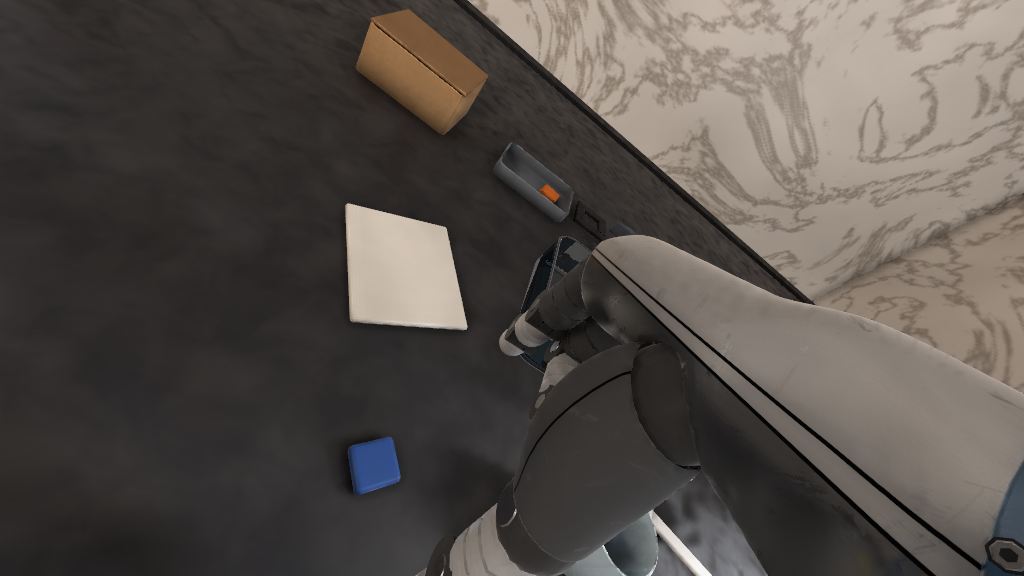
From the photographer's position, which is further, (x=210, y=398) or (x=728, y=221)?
(x=728, y=221)

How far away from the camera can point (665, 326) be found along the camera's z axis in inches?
4.09

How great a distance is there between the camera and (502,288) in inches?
16.09

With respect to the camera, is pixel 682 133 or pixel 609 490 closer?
pixel 609 490

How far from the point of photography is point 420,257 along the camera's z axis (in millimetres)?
358

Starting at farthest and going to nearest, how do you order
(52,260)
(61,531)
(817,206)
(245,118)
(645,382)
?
(817,206) → (245,118) → (52,260) → (61,531) → (645,382)

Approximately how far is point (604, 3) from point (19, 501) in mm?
1167

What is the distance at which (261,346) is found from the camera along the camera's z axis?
0.808 feet

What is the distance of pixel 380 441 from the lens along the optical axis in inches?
9.74

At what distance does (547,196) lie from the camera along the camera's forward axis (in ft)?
1.840

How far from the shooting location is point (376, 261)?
0.327 metres

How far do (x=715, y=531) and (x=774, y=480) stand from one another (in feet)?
1.351

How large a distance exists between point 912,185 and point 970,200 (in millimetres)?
149

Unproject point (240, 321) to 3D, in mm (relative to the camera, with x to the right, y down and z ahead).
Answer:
(-172, 21, 247)

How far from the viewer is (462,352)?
1.092ft

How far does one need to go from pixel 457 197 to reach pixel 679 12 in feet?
2.754

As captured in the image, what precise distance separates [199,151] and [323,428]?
0.233 m

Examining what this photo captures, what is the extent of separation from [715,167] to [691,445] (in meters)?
1.210

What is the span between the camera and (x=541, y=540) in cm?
11.5

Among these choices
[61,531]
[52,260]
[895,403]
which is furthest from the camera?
[52,260]

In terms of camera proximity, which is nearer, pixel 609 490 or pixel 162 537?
pixel 609 490

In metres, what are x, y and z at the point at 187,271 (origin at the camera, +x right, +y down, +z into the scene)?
(-0.204, -0.010, 0.246)

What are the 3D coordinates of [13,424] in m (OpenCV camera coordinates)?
(-0.219, 0.060, 0.172)
